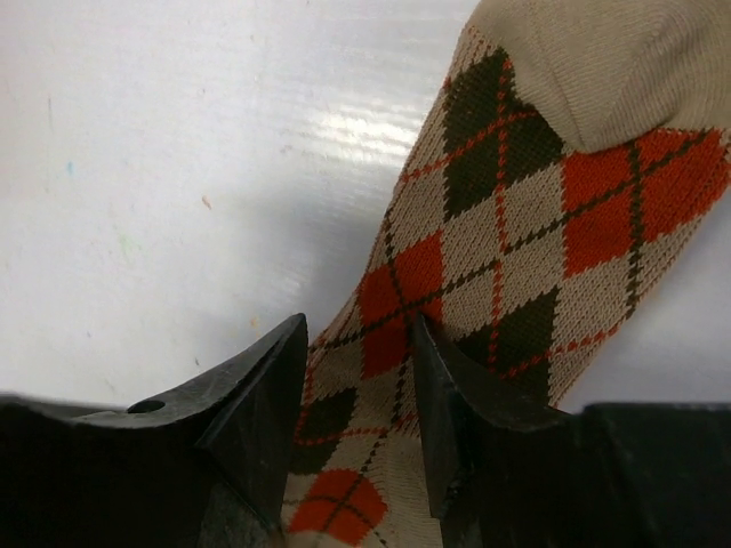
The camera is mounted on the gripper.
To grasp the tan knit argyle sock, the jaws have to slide right.
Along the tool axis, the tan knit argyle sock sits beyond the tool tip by 0.2 in.
